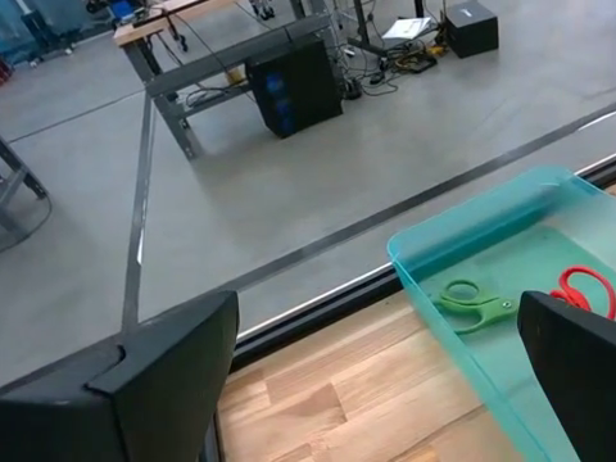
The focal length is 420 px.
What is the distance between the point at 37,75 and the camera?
5.54m

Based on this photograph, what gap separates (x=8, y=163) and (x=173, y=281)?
76.44 inches

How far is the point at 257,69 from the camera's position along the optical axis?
8.184ft

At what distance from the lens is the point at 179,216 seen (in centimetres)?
242.5

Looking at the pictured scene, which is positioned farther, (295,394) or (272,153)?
(272,153)

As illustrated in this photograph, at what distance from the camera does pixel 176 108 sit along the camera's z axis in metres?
2.88

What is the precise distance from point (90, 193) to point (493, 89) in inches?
108.58

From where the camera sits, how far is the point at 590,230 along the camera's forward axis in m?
0.36

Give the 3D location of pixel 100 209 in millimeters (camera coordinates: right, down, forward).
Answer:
(-1311, -134, 2755)

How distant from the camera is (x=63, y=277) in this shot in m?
2.30

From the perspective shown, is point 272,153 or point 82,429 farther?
point 272,153

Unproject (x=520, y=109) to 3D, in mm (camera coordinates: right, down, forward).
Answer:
(1174, -671, 2204)

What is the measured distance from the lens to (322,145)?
2.55 meters

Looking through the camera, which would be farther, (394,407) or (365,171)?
(365,171)

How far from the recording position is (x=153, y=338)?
79 mm

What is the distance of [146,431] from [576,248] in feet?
1.36

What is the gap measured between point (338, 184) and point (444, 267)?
1805 mm

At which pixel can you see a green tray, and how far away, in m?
(442, 244), 0.388 m
